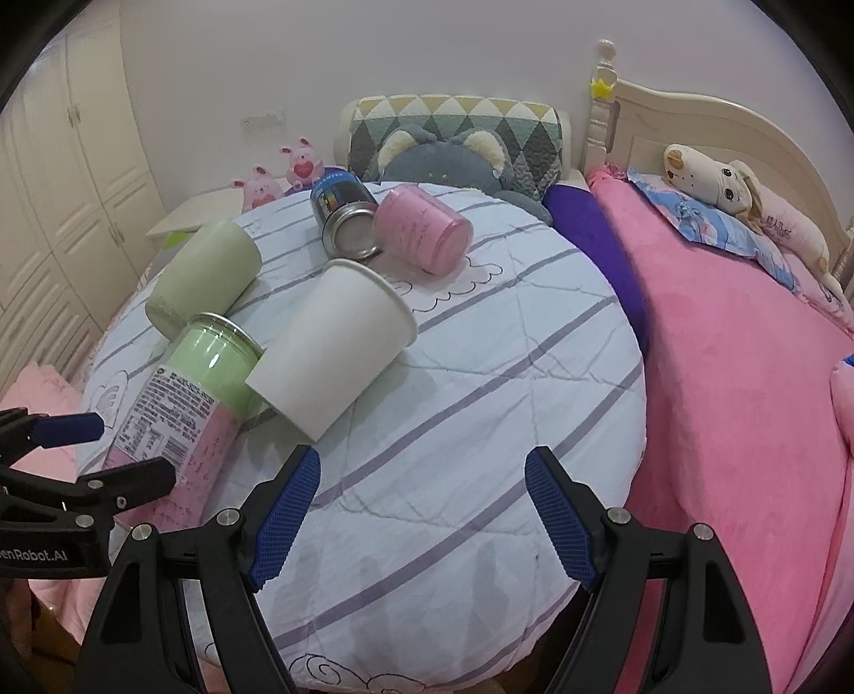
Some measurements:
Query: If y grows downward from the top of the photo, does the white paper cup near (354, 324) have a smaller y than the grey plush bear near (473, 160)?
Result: No
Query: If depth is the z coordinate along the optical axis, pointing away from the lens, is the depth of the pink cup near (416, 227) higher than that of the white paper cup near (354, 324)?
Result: Yes
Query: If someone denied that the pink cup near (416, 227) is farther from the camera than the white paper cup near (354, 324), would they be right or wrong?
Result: Wrong
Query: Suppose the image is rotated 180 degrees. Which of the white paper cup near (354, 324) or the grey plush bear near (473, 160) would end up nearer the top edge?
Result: The white paper cup
